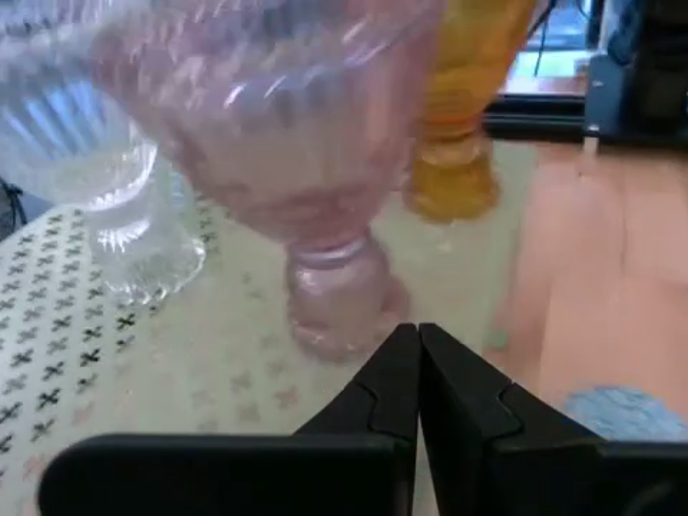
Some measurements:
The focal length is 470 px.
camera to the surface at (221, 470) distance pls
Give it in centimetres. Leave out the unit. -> 4
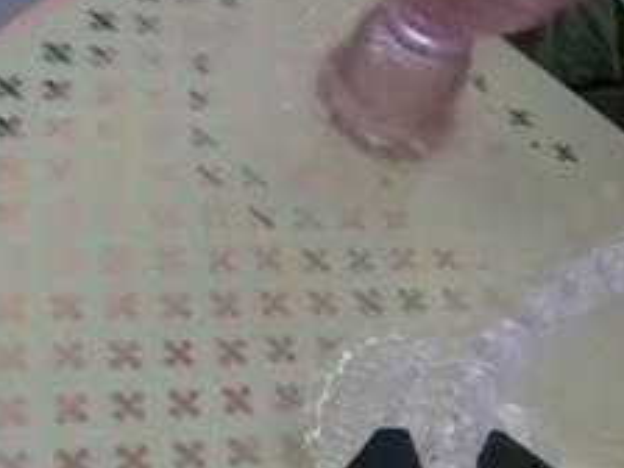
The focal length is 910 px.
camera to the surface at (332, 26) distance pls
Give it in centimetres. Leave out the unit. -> 25
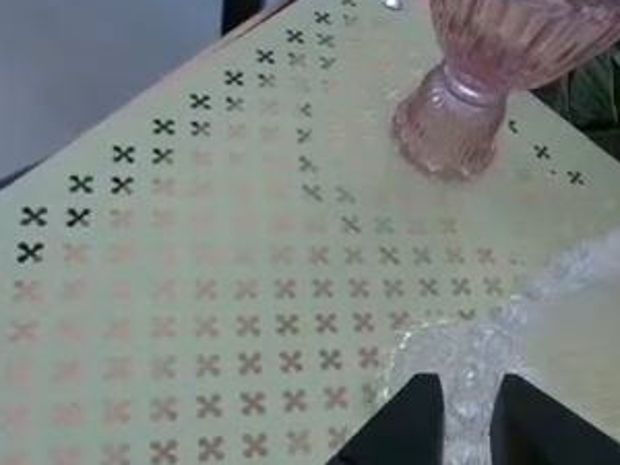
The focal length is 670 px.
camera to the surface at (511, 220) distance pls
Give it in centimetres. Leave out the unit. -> 23
